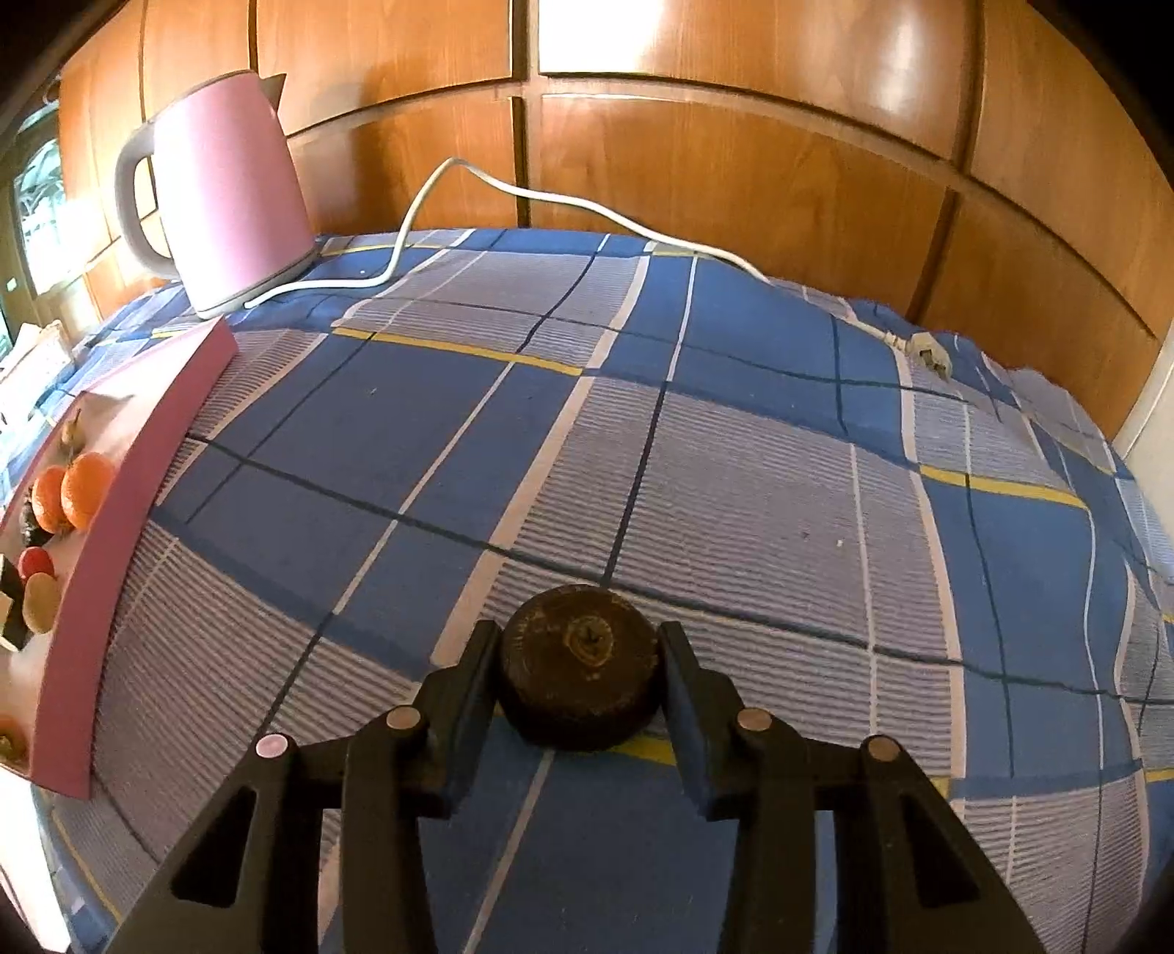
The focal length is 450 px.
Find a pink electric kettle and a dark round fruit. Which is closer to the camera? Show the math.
Pink electric kettle: pixel (238, 256), depth ≈ 26.7 cm
Dark round fruit: pixel (580, 657), depth ≈ 9.8 cm
Comparison: 9.8 < 26.7
Closer to the camera: dark round fruit
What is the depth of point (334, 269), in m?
0.32
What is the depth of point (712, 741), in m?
0.07
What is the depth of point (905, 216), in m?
0.25
